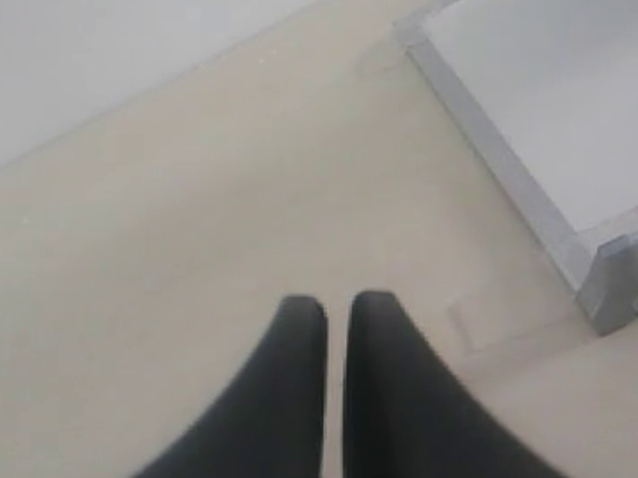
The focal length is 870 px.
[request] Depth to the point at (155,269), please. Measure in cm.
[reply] about 50.4cm
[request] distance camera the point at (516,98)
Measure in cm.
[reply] about 44.5cm
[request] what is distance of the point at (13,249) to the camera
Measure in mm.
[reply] about 611mm
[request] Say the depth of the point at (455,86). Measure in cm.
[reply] about 48.3cm
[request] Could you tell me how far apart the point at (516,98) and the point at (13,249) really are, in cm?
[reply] about 36.1cm
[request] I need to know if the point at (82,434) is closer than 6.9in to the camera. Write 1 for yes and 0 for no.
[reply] 0
